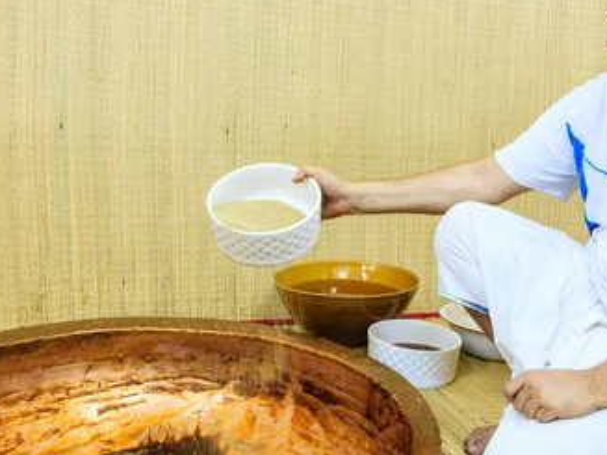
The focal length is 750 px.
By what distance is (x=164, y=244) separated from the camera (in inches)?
90.0

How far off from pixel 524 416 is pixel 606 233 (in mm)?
445

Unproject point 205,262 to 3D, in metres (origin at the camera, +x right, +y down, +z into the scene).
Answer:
(-0.30, 0.11, 2.34)

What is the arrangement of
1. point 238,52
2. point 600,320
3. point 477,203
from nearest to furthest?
point 600,320
point 477,203
point 238,52

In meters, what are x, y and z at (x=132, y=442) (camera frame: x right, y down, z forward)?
(-0.39, 0.49, 1.74)

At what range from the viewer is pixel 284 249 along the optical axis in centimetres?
159

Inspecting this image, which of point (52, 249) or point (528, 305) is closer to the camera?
point (528, 305)

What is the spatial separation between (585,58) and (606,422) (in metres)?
1.66

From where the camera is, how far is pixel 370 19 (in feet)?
7.80

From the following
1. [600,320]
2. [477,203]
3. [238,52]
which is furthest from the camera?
[238,52]

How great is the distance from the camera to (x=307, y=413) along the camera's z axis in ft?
5.59

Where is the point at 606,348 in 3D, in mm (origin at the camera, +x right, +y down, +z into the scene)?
(620, 247, 1523)

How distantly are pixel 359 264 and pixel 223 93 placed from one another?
26.2 inches

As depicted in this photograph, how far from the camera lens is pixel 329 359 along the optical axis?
1.65 m

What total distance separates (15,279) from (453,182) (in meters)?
1.27

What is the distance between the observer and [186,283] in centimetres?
234

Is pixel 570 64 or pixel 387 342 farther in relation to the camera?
pixel 570 64

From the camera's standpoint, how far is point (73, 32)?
6.90 feet

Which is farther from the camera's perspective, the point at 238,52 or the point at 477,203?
the point at 238,52

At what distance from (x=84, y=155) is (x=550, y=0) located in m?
1.64

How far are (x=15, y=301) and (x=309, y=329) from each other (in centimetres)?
85

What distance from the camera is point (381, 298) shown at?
2075 millimetres

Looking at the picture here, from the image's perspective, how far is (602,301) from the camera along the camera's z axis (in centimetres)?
161
